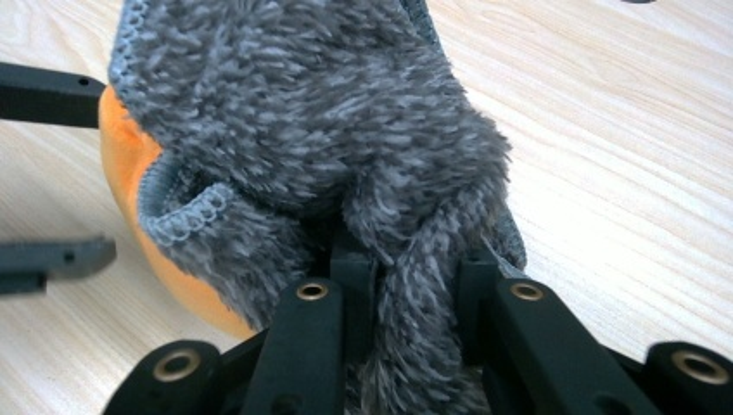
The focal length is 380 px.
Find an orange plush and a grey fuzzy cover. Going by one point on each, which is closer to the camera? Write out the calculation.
Orange plush: pixel (130, 151), depth ≈ 10.3 cm
Grey fuzzy cover: pixel (294, 95), depth ≈ 7.4 cm
Compare the depths: 7.4 < 10.3
Answer: grey fuzzy cover
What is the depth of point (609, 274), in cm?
18.5
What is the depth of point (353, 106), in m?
0.074
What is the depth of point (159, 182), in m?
0.087
